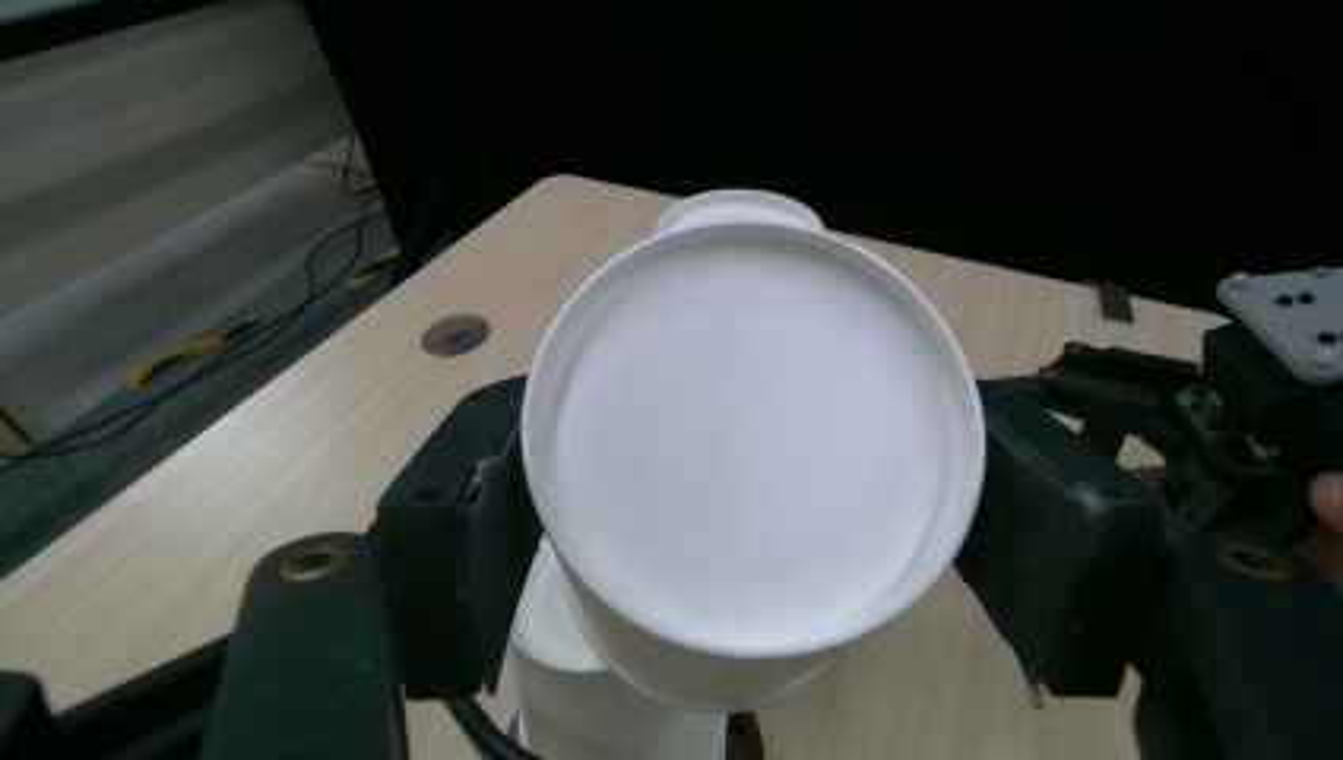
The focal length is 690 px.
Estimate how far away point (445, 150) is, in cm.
135.9
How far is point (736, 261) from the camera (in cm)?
8.7
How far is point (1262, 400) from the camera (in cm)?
24.5
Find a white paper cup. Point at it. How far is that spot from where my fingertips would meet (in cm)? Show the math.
Where the fingertips would meet: at (735, 420), depth ~ 11.2 cm
White paper cup: at (752, 419), depth ~ 8.3 cm
Ahead = object depth - fingertip depth = 8.3 - 11.2 = -2.9 cm
Right of the fingertips ~ -0.1 cm
Down from the fingertips ~ -0.2 cm
Distance = sqrt(ahead**2 + right**2 + down**2) = sqrt((-2.9)**2 + (-0.1)**2 + (-0.2)**2) = 2.9 cm
